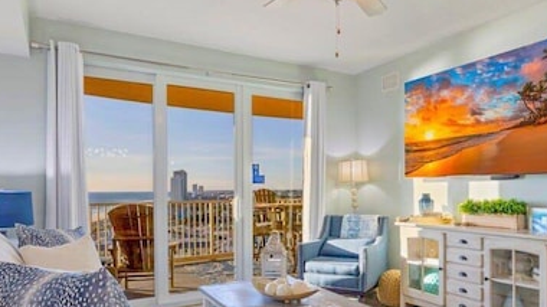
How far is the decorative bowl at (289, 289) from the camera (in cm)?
247.9
